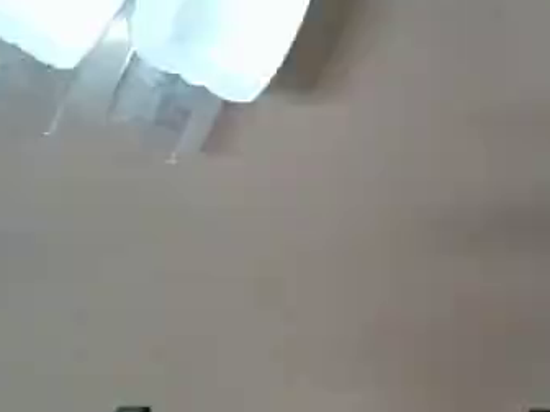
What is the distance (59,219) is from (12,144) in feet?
0.271

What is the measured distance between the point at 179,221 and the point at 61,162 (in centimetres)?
12.4

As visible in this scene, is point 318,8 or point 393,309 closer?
point 318,8

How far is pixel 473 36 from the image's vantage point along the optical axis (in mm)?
548

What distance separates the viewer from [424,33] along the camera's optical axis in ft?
1.823

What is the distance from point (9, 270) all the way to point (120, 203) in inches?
5.41

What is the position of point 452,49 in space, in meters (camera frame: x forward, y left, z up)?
(0.554, -0.159, 0.141)

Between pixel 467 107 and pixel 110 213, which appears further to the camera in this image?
pixel 110 213

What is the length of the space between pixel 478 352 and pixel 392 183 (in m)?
0.190

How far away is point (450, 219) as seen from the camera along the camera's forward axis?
0.584 meters

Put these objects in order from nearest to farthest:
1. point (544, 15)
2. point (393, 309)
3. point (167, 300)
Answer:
point (544, 15)
point (393, 309)
point (167, 300)

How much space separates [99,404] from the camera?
0.691 m

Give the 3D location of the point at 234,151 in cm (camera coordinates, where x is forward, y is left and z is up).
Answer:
(61.0, 3.5, 5.1)

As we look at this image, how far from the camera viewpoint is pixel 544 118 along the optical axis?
0.550 metres

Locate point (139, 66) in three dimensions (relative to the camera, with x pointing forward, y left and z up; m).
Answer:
(0.604, 0.120, 0.127)

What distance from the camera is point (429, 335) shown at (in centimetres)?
61.1

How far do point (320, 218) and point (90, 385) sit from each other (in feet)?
0.982

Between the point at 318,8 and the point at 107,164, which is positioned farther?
the point at 107,164

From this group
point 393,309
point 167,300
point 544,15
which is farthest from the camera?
point 167,300

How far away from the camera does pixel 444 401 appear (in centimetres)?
62.1

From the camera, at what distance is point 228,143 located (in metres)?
0.609

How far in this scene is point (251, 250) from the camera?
2.055ft

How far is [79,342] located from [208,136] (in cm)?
25.4
